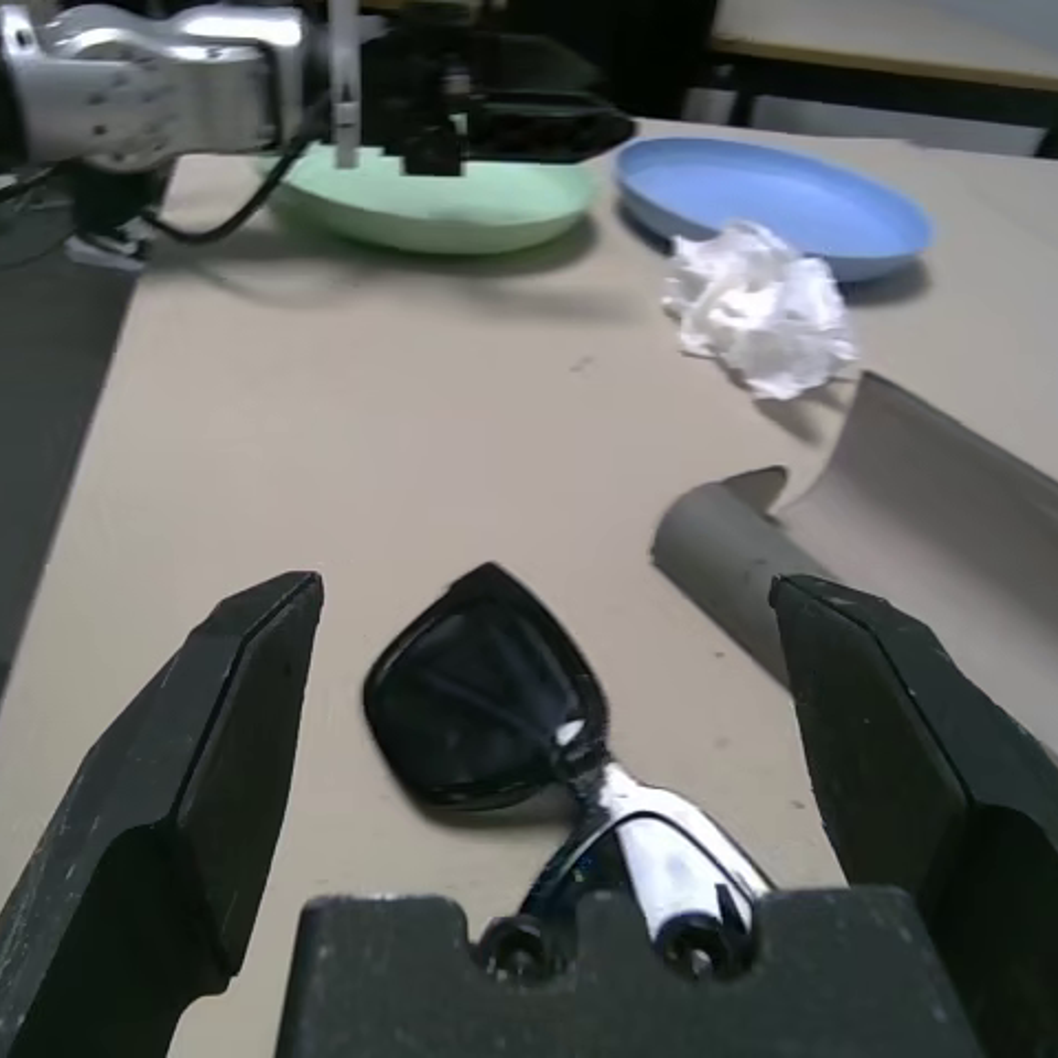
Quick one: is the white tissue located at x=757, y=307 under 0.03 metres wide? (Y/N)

N

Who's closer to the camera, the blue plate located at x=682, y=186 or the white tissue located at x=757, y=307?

The closer one is the white tissue.

